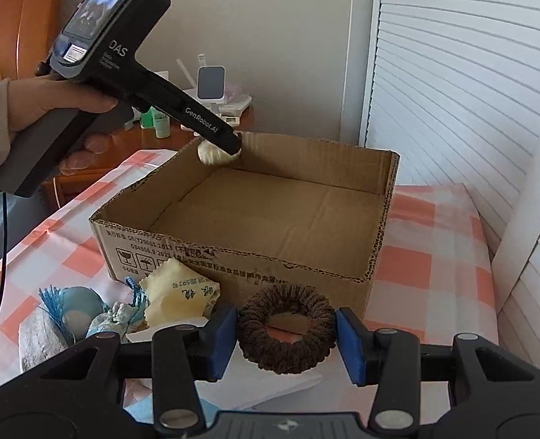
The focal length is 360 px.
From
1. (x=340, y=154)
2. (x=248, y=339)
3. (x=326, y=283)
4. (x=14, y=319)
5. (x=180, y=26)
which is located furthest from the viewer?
(x=180, y=26)

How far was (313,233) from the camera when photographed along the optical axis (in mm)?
397

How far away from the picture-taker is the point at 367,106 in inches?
39.34

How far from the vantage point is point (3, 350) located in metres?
0.274

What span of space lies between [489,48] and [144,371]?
1.776 feet

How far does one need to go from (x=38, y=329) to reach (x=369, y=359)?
297 millimetres

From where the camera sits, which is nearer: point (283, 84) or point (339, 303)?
point (339, 303)

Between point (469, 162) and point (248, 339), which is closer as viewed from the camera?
point (248, 339)

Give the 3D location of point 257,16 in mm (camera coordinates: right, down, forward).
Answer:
(-42, -570, 917)

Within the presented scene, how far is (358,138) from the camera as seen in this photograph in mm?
1105

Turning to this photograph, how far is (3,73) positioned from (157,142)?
0.531 metres

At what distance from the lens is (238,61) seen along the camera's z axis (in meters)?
0.993

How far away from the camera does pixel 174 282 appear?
0.895ft

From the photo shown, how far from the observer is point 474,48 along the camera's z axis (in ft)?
1.454

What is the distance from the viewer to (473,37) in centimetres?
43.8

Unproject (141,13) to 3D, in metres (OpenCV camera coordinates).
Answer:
(-0.083, -0.130, 0.194)

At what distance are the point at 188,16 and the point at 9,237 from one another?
0.739 meters

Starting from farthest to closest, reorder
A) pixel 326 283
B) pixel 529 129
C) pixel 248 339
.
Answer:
pixel 529 129 > pixel 326 283 > pixel 248 339

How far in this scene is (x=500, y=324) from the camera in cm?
35.9

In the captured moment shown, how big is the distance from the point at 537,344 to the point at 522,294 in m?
0.060

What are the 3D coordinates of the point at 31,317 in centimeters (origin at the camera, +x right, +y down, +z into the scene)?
(-22.6, 9.0, 28.2)

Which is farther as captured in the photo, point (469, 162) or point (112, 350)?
point (469, 162)

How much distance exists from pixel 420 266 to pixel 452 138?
0.296 m
